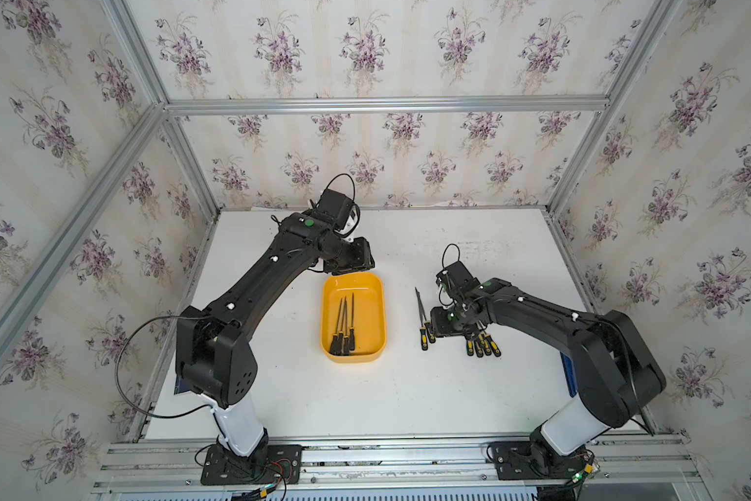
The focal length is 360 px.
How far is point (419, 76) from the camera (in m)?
0.94
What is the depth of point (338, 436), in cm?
79.5
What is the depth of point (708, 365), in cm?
72.8
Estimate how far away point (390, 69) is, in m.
0.92
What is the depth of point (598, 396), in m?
0.47
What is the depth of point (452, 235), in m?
1.17
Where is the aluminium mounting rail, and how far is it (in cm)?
(441, 462), 76.4 cm
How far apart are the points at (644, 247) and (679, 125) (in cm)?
28.7
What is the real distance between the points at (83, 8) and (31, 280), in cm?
55.4
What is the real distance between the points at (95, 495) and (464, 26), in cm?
129.7
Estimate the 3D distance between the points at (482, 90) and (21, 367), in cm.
114.1
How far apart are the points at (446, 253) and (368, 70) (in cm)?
52.2
